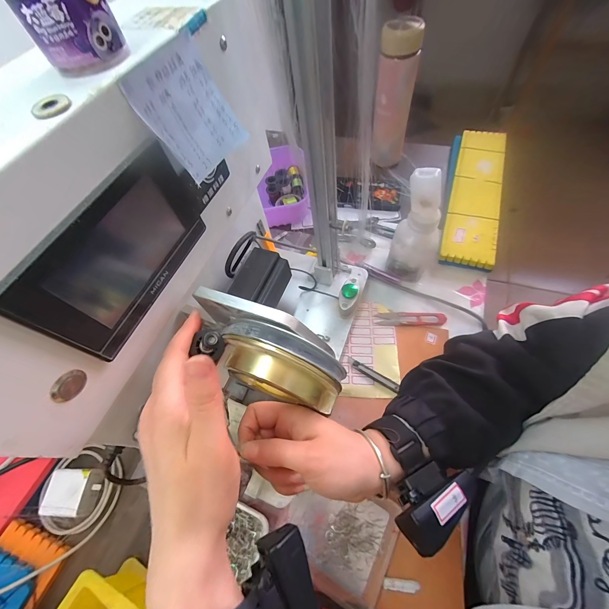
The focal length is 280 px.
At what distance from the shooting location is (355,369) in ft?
1.323

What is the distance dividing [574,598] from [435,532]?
0.262 feet

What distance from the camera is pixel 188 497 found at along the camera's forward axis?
0.525ft

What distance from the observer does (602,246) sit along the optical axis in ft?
5.375

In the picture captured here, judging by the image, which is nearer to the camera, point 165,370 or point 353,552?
point 165,370

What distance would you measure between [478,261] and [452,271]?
0.131ft

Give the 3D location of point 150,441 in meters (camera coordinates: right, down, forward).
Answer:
(-0.097, 0.086, 0.179)

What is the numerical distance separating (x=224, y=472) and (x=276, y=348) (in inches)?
3.43

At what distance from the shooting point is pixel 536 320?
26.7 cm

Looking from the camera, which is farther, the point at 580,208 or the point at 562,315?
the point at 580,208

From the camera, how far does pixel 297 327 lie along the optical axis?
0.755ft

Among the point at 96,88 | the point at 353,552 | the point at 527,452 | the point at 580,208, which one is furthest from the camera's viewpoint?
the point at 580,208

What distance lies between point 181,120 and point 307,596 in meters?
0.346

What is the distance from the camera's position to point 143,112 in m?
0.180

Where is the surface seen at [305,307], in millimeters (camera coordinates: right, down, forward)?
(2, 5, 447)

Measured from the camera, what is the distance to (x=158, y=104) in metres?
0.189

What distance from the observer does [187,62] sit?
0.199 metres

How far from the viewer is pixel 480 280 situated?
460 mm

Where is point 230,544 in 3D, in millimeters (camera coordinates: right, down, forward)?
(-80, 259, 307)

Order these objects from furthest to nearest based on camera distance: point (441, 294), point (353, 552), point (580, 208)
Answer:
point (580, 208) > point (441, 294) > point (353, 552)

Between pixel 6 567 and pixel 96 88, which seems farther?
pixel 6 567

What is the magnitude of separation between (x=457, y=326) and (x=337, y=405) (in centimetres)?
21.8

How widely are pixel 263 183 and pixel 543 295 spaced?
1236 mm
